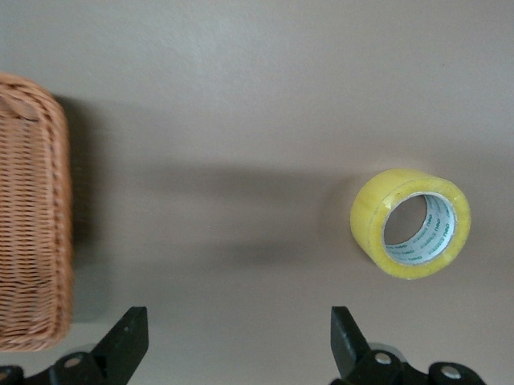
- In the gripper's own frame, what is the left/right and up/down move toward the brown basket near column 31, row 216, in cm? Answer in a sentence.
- Move 21.6 cm left and 2.9 cm up.
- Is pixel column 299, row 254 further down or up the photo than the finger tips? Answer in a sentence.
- Pixel column 299, row 254 is further up in the photo.
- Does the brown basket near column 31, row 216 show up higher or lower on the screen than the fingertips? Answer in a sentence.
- In the picture, the brown basket near column 31, row 216 appears higher than the fingertips.
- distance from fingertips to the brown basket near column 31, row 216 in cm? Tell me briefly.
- Around 26.1 cm to the brown basket near column 31, row 216.
